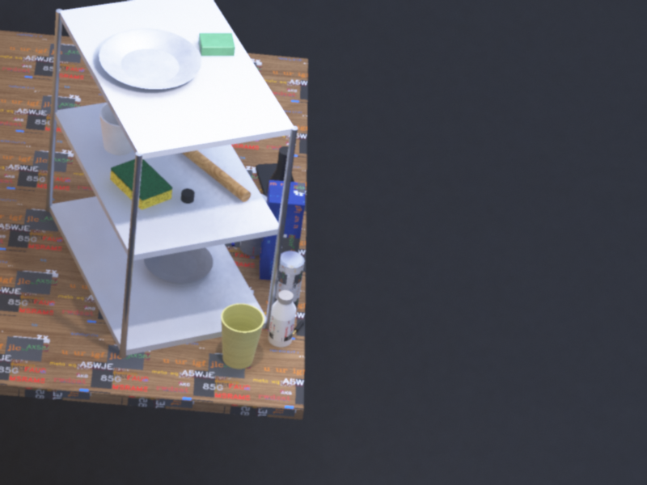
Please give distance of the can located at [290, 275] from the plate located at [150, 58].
around 0.54 meters
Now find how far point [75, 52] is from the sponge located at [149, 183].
around 0.90 meters
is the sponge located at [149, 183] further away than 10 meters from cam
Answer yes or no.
no
